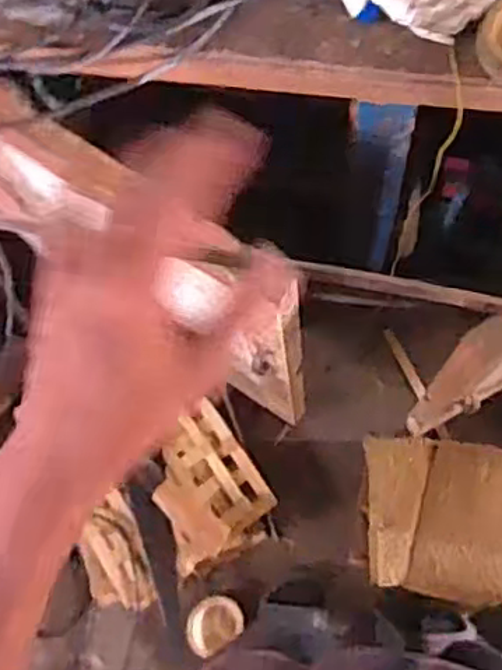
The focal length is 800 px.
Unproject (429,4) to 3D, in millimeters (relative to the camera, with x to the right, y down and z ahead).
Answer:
(153, -282, 639)

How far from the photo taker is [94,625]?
1.323 meters

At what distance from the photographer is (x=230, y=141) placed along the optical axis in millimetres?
358

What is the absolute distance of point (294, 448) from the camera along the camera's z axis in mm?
1370

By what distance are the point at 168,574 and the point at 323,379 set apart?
1.218 feet

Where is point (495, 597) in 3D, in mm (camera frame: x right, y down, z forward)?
(349, 362, 1172)

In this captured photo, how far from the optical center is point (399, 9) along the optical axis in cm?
64.2

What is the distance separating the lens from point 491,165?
105.6 centimetres

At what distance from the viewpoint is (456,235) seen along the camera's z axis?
1109 mm

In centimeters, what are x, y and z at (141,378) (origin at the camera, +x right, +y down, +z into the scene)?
(-4.2, 1.5, 33.7)

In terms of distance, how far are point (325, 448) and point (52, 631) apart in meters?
0.476

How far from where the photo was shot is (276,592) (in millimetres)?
1317

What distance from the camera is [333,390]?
1.363 metres

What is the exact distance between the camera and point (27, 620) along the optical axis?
355 mm

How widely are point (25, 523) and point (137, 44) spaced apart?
450 millimetres

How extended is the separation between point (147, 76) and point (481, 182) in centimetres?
57.4

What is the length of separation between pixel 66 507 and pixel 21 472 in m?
0.023
